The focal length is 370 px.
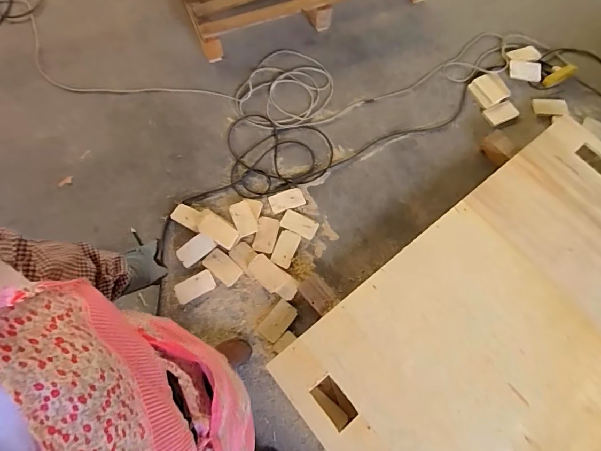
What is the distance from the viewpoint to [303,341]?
121.1cm

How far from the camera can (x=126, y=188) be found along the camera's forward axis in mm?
1476

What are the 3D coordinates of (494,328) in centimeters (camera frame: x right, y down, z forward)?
(65.2, 34.8, 124.3)

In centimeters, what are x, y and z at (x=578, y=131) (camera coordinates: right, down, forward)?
(115.9, -39.0, 154.1)

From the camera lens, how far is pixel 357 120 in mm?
1633

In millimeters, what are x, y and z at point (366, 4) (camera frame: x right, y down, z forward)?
(310, -1035, 1732)

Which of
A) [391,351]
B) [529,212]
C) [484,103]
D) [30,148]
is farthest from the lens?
[484,103]

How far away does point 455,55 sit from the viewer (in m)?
1.771

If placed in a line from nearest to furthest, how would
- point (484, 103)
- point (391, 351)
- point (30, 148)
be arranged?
point (391, 351), point (30, 148), point (484, 103)

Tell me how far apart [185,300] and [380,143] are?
3.311ft

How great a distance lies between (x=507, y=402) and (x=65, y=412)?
4.107ft

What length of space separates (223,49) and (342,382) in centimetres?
144.5

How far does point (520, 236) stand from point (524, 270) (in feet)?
0.397

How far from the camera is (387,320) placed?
4.114 feet

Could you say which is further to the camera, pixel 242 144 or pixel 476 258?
pixel 242 144

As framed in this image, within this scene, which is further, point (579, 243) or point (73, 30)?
point (73, 30)

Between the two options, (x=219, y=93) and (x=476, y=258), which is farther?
(x=219, y=93)

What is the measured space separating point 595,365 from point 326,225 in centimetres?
97.3

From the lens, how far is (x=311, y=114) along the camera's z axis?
1.616m

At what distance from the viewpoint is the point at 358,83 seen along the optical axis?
1684mm

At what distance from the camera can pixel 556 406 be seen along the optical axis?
1.129m

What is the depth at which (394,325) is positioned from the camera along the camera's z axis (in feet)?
4.113

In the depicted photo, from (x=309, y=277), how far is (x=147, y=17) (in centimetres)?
149.4
